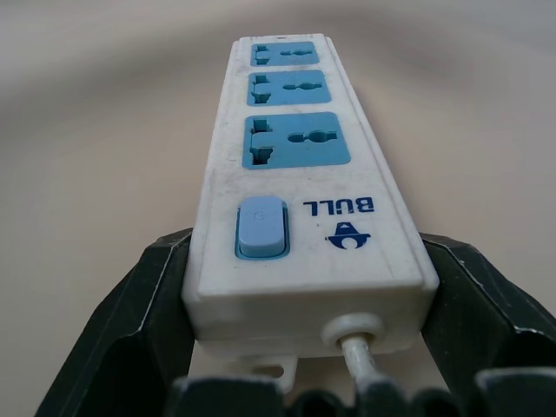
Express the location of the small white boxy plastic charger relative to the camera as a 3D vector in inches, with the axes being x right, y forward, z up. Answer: (0.3, 3.0, -0.5)
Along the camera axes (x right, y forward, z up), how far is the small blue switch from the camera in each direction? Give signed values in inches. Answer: (-0.1, 3.1, -0.2)
